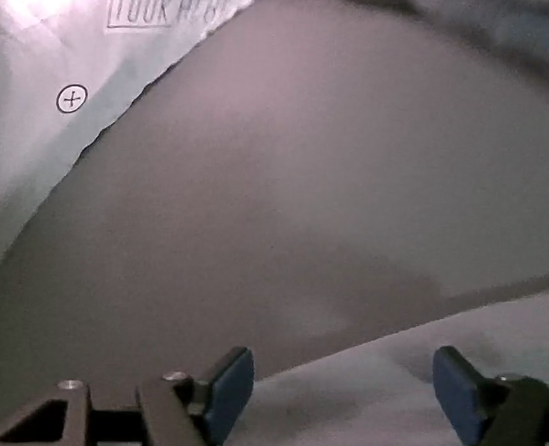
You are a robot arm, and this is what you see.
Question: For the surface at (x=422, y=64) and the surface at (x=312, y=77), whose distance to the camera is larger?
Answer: surface at (x=312, y=77)

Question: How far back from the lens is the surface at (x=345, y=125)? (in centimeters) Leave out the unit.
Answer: 26.2

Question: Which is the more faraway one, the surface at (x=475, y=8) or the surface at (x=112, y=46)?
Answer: surface at (x=112, y=46)

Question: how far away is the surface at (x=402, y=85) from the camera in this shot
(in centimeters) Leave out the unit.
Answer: 25.6

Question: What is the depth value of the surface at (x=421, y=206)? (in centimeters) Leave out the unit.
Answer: 21.4

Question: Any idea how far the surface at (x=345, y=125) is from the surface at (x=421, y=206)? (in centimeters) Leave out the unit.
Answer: 7.4

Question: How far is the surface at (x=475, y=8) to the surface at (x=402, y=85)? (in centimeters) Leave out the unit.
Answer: 6.3

